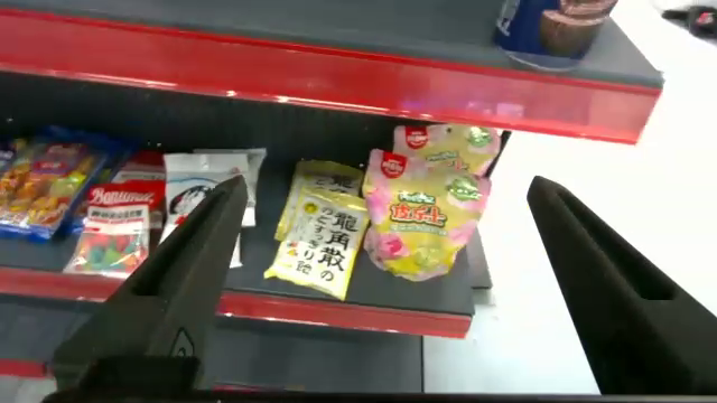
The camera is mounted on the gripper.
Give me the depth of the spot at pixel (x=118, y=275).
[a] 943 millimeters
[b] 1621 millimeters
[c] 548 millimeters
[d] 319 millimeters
c
